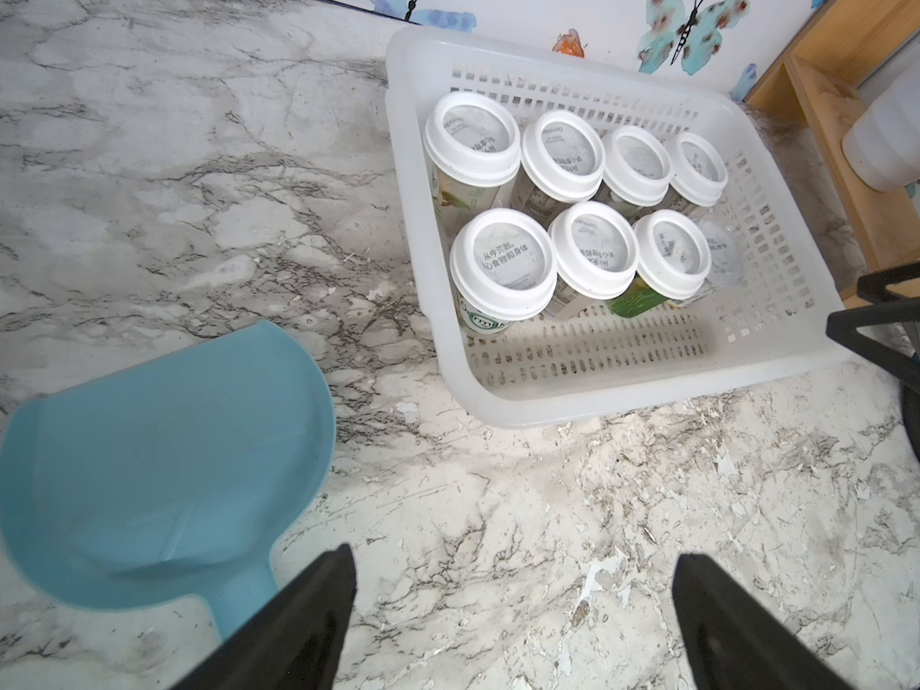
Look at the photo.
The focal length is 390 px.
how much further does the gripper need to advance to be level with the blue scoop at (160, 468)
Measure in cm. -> 10.3
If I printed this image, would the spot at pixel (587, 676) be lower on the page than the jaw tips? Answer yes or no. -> Yes
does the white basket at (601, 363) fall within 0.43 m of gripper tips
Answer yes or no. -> Yes
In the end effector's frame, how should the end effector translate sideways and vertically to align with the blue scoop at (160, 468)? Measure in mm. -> left 197 / down 64
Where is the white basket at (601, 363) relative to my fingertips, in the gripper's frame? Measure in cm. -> right 8.0 / down 7.8 / forward 24.4
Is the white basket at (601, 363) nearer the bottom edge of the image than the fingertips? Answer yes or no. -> No
